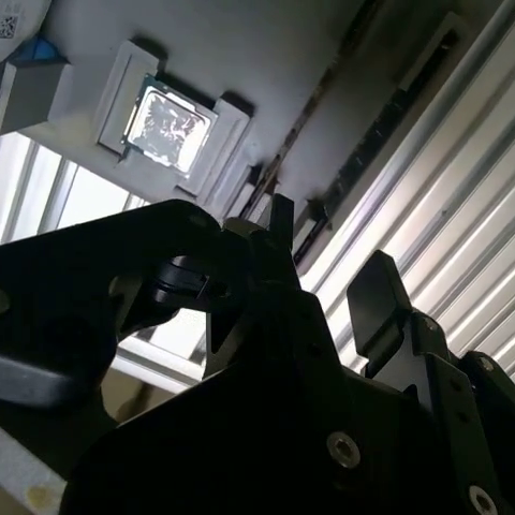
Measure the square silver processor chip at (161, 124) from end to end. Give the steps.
Actual span ≈ 3.5 cm
Opposite edges: (136, 111), (203, 146)
Apparent span = √((203 - 136)² + (146 - 111)²) = 76 px
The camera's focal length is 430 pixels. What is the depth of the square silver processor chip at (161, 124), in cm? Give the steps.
Distance = focal length · actual span / apparent span = 430 · 3.5 / 76 = 19.8 cm
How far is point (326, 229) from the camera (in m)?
0.218
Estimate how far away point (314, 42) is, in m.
0.196
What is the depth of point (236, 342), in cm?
9.7
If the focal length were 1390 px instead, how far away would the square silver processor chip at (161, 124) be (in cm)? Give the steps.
Distance = focal length · actual span / apparent span = 1390 · 3.5 / 76 = 64.0 cm
